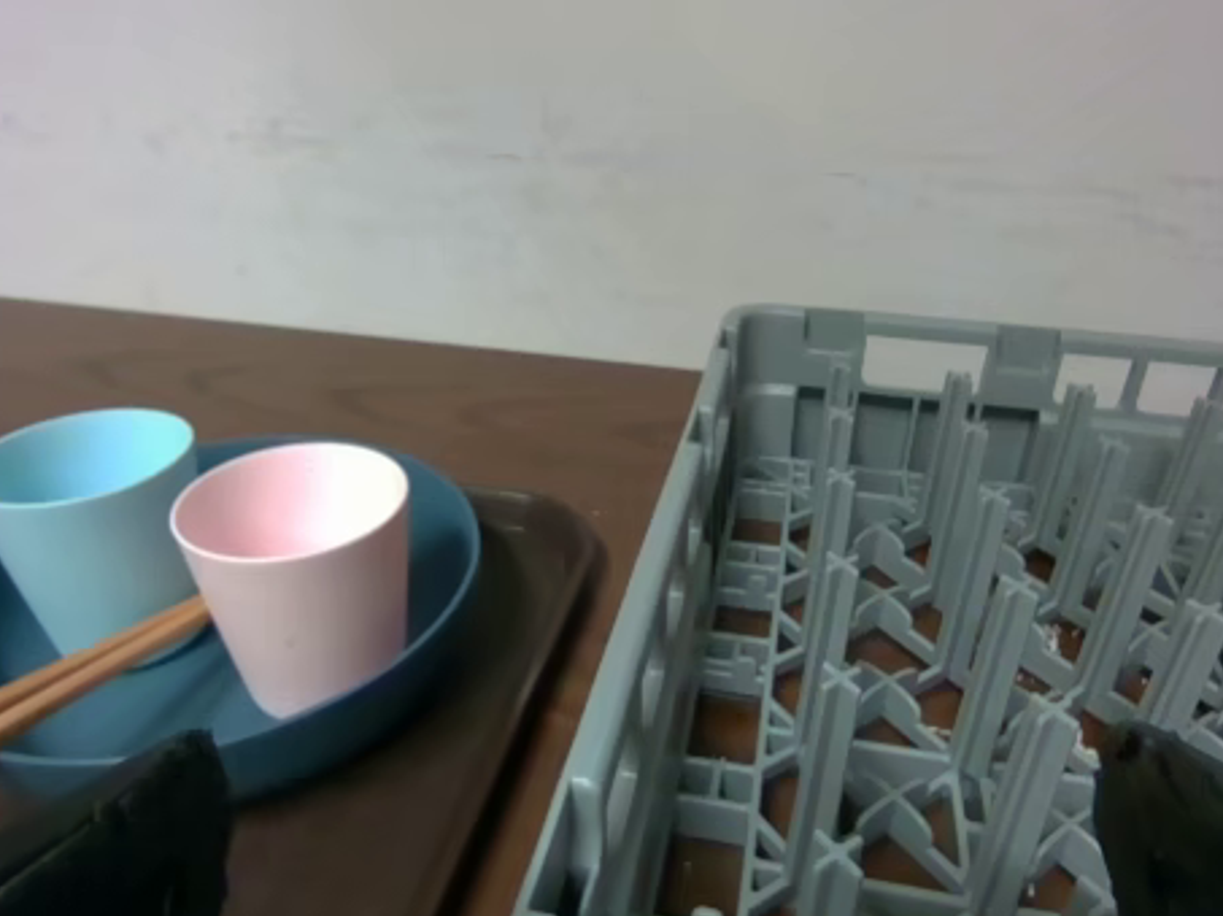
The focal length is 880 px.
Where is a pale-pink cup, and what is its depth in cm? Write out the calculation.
Pixel: (292, 517)
Edge pixels: (264, 450), (371, 678)
Size in pixels = √((371 - 264)² + (678 - 450)²) = 252 px
Real size ≈ 9.1 cm
Distance = focal length · real size / size in pixels = 880 · 9.1 / 252 = 31.8 cm
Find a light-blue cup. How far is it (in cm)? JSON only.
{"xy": [66, 530], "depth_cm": 28.9}
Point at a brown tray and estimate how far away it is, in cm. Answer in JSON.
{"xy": [346, 849], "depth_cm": 28.2}
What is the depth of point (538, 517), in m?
0.45
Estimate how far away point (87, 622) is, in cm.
31.2
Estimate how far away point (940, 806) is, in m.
0.29
